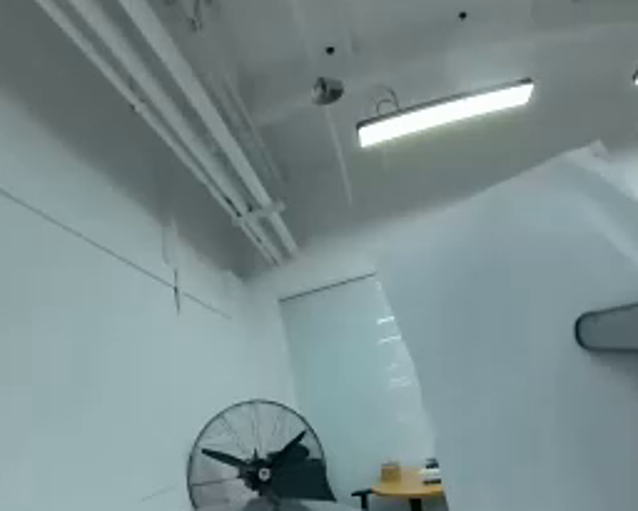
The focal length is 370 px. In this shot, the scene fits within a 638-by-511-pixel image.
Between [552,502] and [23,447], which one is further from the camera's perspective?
[23,447]

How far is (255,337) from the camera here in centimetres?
327.8

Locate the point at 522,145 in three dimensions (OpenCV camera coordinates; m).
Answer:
(1.945, -1.077, 3.454)

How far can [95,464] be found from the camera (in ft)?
3.475

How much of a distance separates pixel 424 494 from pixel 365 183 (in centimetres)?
268.9

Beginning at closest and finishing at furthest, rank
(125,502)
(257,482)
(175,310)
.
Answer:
(125,502), (257,482), (175,310)

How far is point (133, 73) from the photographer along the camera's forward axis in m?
1.439

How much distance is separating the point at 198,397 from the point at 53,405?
41.43 inches

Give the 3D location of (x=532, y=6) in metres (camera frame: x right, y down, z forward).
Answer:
(1.799, -2.105, 2.766)

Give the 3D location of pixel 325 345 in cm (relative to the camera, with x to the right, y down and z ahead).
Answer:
(6.2, 77.3, 319.0)

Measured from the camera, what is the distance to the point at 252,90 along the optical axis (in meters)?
3.007

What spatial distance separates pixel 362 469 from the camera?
276.2 cm

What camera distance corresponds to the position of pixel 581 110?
3.464 m

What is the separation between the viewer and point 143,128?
94.28 inches

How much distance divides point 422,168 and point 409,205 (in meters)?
0.413

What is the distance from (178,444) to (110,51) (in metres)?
1.809

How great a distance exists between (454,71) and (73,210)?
9.926 ft

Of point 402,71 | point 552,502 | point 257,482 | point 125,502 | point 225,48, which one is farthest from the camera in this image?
point 402,71

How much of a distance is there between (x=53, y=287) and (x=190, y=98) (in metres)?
1.053

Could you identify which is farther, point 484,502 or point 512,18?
point 512,18

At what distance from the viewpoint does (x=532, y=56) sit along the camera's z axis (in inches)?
117.73

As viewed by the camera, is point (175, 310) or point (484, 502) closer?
point (484, 502)

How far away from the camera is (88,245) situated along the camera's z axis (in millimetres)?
1462
